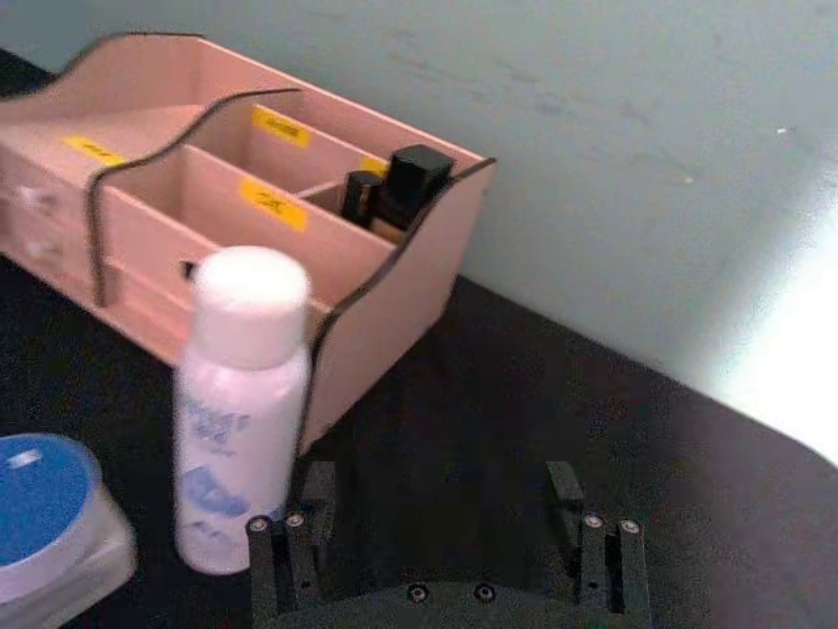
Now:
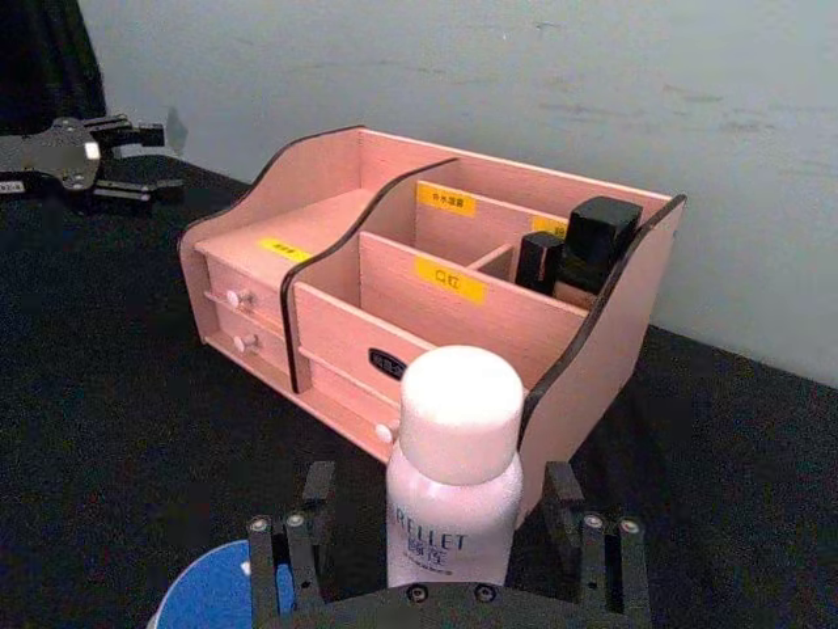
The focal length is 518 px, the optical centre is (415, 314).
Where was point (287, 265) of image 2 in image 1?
[97, 167]
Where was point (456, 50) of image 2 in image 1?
out of view
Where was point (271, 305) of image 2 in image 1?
[75, 209]
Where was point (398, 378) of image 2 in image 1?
hidden
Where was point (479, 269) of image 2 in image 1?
[305, 198]
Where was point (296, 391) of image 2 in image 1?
[100, 304]
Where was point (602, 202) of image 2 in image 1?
[421, 150]
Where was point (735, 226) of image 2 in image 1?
[538, 196]
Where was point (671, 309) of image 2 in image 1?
[480, 264]
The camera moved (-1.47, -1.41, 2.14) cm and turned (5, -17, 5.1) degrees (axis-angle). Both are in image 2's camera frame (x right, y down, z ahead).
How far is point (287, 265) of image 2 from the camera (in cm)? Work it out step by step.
In image 1: (97, 167)
Lens distortion: small
Without the rotation = (97, 167) rotated by (-5, 17, -5.1) degrees = (276, 248)
Shift in y = 248 − 265 = -17 px
Pixels from centre = 248 − 314 = -66 px
Depth = (focal length × move down − pixels from centre × move ahead) / shift = (518 × (-1.41) − (-66) × 2.14) / (-17) = (-730.38 − (-141.24)) / (-17) = -589.14 / (-17) = 34.7 cm
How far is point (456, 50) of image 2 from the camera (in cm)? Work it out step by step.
In image 1: out of view, so can't triangulate
Depth by eye ≈ 46.7 cm
